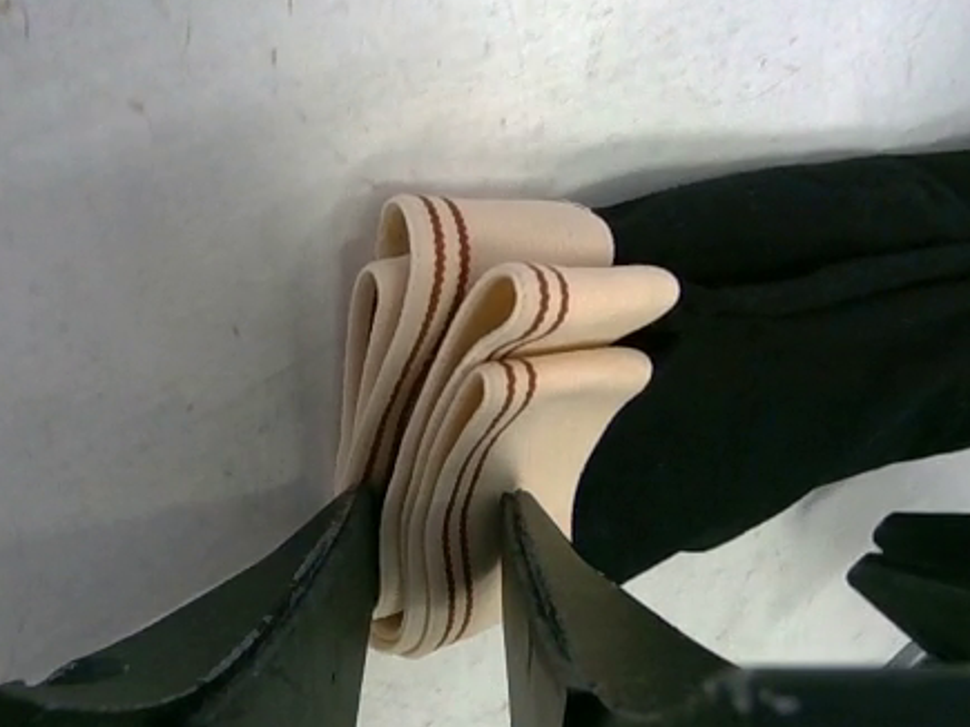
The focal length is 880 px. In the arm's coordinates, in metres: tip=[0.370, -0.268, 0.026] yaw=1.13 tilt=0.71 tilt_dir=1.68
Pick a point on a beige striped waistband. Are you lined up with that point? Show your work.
Beige striped waistband: pixel (473, 382)
Spot straight below the gripper: (438, 503)
Offset right in the image ≈ 0.001 m
Offset up in the image ≈ 0.027 m
Image right, in the arm's axes = (cos(yaw), sin(yaw)) = (cos(1.13), sin(1.13)) = (0.427, 0.904)
Image up, in the arm's axes = (-sin(yaw), cos(yaw)) = (-0.904, 0.427)
Move = offset right · image right + offset up · image up = 0.001 · (0.427, 0.904) + 0.027 · (-0.904, 0.427) = (-0.024, 0.012) m
Goal = tip + move = (0.370, -0.268) + (-0.024, 0.012) = (0.346, -0.256) m
Distance to move = √((-0.024)² + 0.012²) = 0.027 m
Lined up (within 0.02 m)? 0.027 ≥ 0.02, so no
